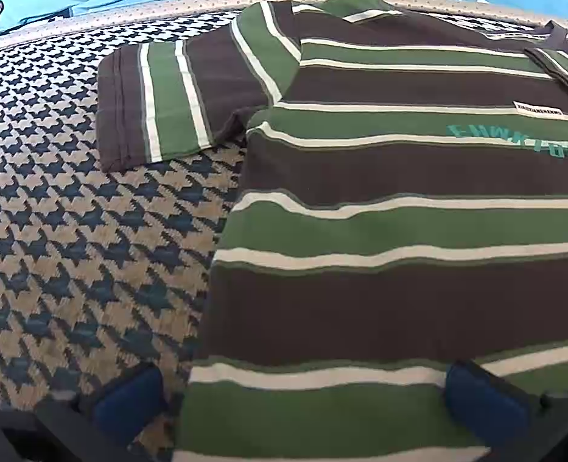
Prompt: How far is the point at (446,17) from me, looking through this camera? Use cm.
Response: Its depth is about 38.9 cm.

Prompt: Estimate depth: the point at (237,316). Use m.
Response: About 0.163 m.

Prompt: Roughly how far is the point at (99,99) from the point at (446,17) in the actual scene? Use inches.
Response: 12.7 in

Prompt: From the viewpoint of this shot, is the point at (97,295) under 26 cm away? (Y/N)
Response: Y

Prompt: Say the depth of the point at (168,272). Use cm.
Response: About 18.9 cm from the camera.

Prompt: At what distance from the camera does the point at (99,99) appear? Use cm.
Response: 29.5 cm from the camera.

